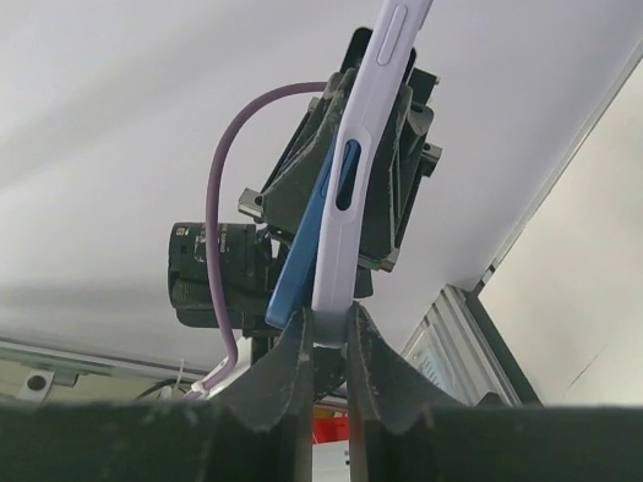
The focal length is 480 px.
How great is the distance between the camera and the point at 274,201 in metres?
0.193

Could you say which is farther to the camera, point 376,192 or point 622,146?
point 622,146

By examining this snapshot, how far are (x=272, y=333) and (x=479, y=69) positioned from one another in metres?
0.462

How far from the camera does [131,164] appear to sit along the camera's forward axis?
0.605 meters

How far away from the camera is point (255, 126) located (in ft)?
1.941

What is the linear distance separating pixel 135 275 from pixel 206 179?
0.640 feet

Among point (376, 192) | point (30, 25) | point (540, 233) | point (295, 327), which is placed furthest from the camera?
point (540, 233)

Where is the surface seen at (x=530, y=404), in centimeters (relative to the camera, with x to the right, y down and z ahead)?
(24.8, 19.4, 54.9)

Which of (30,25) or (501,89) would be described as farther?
(501,89)

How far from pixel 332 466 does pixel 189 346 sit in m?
0.412

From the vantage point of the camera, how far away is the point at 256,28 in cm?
53.2

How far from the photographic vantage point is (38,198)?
61.8 centimetres

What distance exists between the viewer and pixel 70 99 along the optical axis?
0.552 meters

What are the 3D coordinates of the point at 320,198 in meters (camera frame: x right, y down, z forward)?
(0.000, -0.013, 0.149)

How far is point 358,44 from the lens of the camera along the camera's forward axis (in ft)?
0.907

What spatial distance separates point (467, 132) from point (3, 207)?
0.613 m

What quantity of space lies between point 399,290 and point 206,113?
0.410m

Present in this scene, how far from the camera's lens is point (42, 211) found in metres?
0.629

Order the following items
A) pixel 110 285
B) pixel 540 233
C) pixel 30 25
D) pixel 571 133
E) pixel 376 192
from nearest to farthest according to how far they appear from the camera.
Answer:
pixel 376 192 → pixel 30 25 → pixel 540 233 → pixel 571 133 → pixel 110 285

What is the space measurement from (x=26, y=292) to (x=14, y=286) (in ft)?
0.058

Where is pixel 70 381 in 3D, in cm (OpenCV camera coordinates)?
(-39.8, 22.2, 75.9)

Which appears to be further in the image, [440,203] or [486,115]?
[440,203]

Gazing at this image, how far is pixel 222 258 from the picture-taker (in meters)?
0.275
